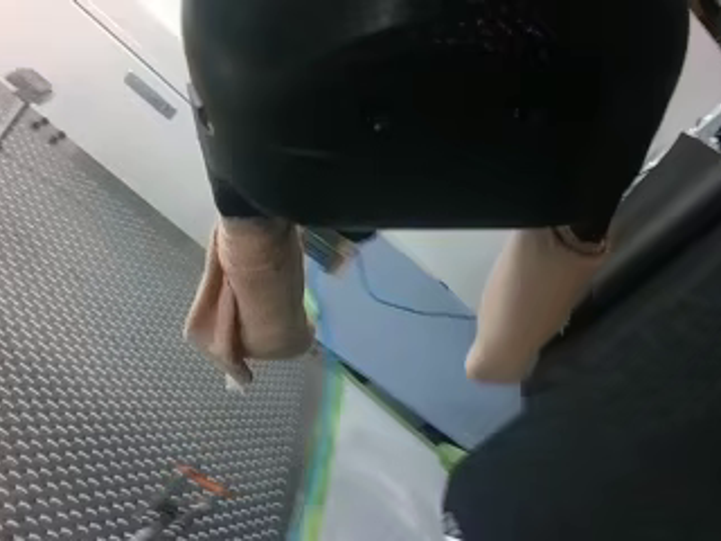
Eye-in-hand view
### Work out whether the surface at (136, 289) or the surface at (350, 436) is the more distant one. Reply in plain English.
Between the surface at (136, 289) and the surface at (350, 436), the more distant from the lens is the surface at (350, 436).

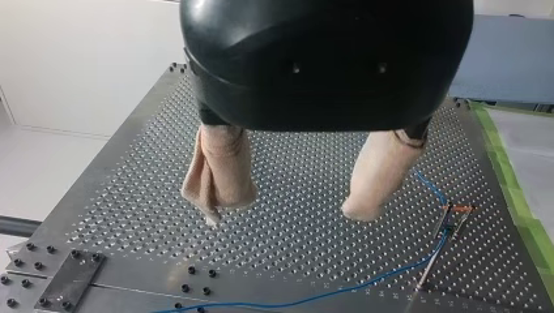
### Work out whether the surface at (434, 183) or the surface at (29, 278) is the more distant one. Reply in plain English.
Between the surface at (434, 183) and the surface at (29, 278), the more distant from the lens is the surface at (434, 183).

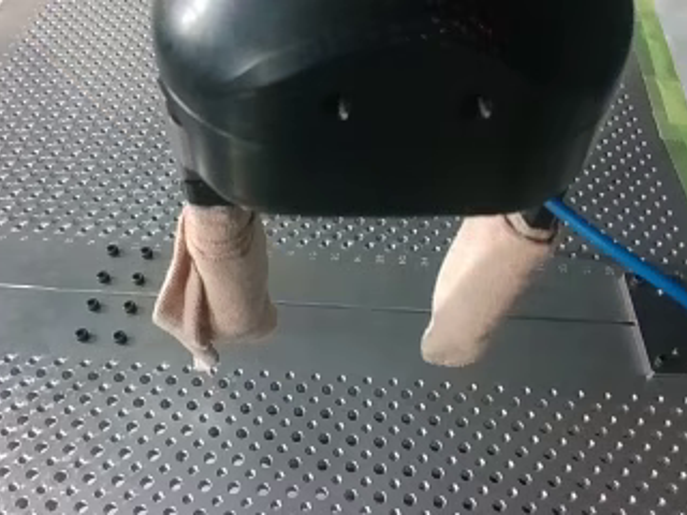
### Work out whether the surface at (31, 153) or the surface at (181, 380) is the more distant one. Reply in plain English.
Between the surface at (31, 153) and the surface at (181, 380), the more distant from the lens is the surface at (31, 153).

